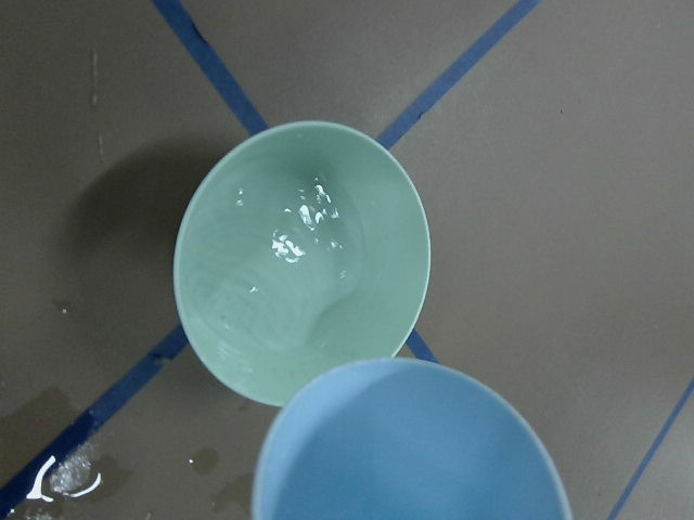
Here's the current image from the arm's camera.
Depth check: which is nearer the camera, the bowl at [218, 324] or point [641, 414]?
the bowl at [218, 324]
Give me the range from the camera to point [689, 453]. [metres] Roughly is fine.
0.49 metres
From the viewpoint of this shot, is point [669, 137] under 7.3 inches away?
no
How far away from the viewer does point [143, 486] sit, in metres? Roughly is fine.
0.23 metres
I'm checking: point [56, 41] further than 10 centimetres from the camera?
yes
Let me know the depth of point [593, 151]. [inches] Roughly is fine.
14 inches
